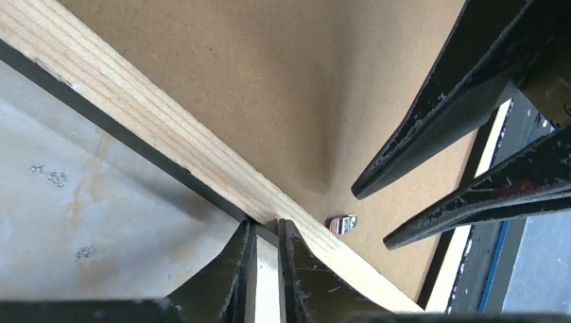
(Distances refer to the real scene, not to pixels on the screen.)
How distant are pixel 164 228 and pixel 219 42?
6.5 cm

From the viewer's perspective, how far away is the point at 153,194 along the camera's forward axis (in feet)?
0.439

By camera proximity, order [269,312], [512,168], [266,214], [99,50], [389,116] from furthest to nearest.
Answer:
1. [389,116]
2. [269,312]
3. [266,214]
4. [512,168]
5. [99,50]

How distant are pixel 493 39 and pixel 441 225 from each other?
64 millimetres

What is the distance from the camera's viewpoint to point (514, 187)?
12.2cm

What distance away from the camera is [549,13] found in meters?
0.118

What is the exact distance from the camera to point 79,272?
119 mm

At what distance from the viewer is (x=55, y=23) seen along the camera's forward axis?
3.72 inches

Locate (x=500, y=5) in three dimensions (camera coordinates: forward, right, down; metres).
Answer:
(0.113, 0.058, -0.042)

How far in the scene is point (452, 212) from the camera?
0.139 metres

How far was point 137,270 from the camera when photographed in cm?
13.2

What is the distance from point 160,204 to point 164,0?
0.210 feet

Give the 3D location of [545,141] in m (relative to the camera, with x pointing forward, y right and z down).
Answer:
(0.113, 0.070, -0.005)

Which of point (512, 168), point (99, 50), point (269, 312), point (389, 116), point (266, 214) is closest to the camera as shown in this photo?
point (99, 50)

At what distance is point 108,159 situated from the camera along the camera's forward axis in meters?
0.121

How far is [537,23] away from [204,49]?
0.097 m

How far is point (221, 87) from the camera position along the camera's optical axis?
5.27 inches

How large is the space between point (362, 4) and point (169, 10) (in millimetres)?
96

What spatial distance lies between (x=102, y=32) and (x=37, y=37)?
0.017m

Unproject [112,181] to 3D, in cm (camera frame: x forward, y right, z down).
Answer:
(12.3, -5.3, 0.6)

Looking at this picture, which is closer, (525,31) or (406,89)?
(525,31)

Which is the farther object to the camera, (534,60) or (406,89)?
(406,89)

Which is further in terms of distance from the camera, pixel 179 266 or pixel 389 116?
pixel 389 116
